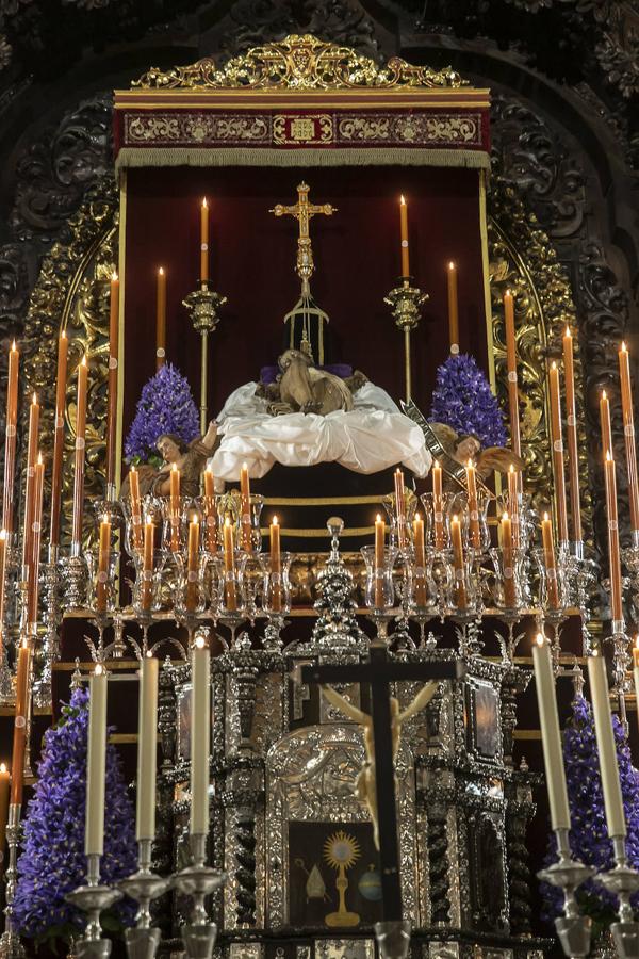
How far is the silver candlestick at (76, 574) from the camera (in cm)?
933.6
